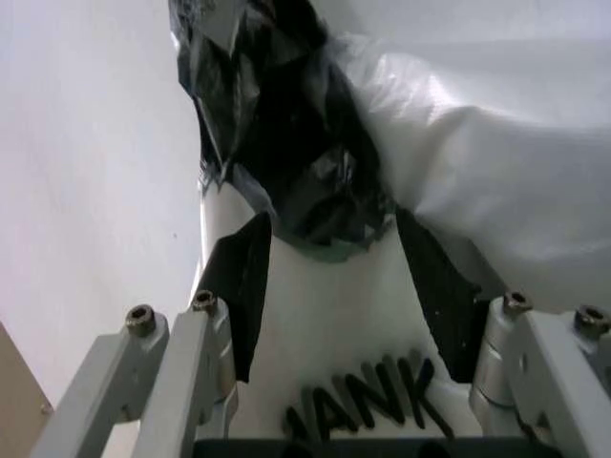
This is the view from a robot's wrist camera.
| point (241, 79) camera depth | 11.1 cm |
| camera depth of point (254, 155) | 12.0 cm |
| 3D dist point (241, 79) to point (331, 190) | 4.5 cm |
